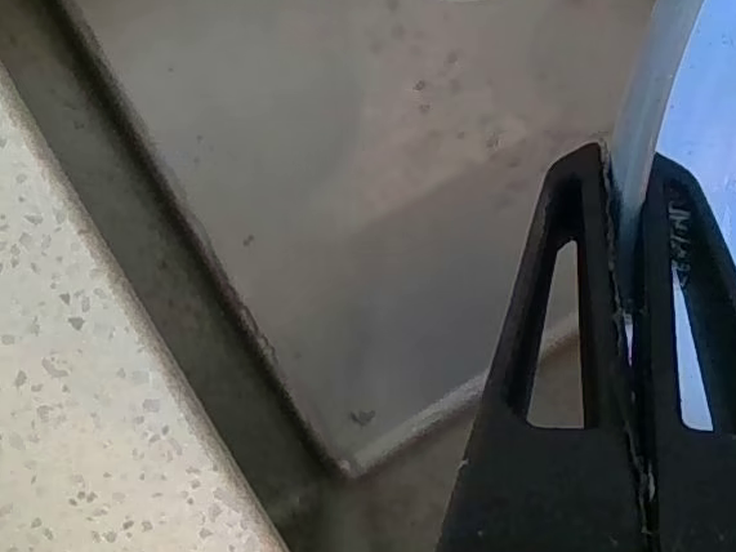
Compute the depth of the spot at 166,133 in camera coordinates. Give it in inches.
The spot at 166,133 sits about 18.8 in away.
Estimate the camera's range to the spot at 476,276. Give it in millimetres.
Roughly 501 mm.
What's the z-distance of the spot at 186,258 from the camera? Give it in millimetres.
That's 466 mm.
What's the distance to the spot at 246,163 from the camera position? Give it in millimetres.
485 mm.
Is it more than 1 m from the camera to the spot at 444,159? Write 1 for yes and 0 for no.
0
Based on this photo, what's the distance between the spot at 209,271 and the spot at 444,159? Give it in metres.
approx 0.149 m
